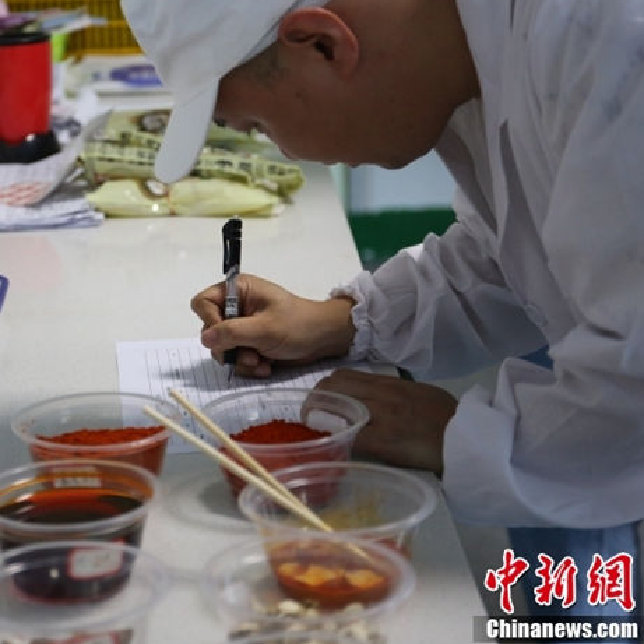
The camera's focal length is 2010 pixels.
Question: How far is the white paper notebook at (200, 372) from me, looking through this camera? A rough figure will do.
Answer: 144 cm or so.

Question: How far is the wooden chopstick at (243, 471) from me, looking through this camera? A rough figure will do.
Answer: 118 cm or so.

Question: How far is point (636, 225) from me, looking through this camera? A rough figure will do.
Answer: 117 cm or so.

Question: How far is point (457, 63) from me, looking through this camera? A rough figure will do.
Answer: 130 cm or so.

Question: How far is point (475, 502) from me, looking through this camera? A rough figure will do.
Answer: 123 cm or so.

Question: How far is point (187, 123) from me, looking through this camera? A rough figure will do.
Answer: 133 cm or so.

